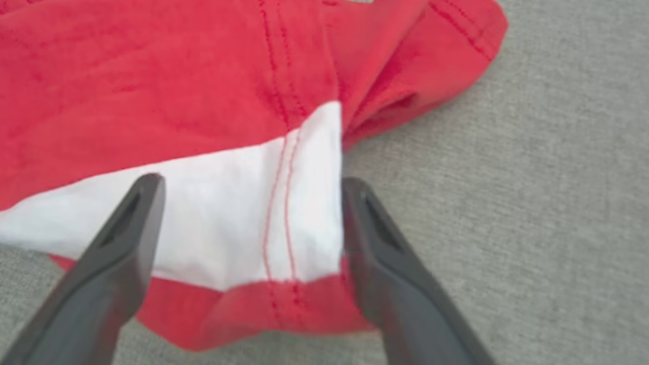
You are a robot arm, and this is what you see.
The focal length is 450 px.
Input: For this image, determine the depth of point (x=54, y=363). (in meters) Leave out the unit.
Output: 0.059
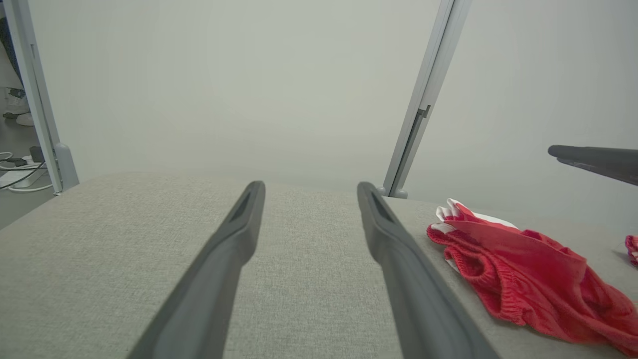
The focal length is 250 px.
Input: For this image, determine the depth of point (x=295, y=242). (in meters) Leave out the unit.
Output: 0.301
